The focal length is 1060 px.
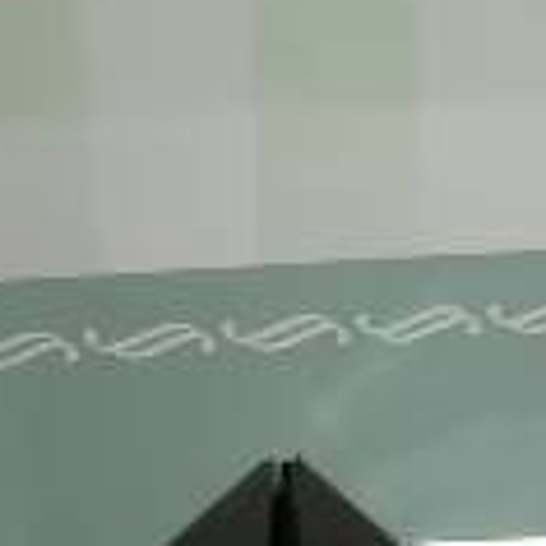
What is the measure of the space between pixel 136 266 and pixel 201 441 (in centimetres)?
5.6

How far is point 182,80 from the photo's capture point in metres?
0.276

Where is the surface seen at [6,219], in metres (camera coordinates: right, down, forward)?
(-0.071, -0.014, 0.283)

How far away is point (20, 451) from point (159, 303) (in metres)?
0.059

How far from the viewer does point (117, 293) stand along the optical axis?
29.2 cm

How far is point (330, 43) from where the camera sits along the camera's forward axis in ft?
0.907

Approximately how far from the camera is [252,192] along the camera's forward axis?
28.7cm

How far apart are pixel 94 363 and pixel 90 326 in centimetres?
1.1

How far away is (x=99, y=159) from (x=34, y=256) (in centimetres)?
3.2

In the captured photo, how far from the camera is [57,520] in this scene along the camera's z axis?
0.309 m

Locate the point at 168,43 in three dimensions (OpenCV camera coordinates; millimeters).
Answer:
(-27, -59, 272)

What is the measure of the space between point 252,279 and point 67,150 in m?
0.061

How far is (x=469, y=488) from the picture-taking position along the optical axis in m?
0.319

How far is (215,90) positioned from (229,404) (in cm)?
9.0

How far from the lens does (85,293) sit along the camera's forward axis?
0.955 ft

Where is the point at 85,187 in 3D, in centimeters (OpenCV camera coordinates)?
(-5.0, -2.3, 28.2)

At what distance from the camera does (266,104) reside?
0.280 meters

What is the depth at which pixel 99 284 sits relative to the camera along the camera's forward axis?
11.45 inches
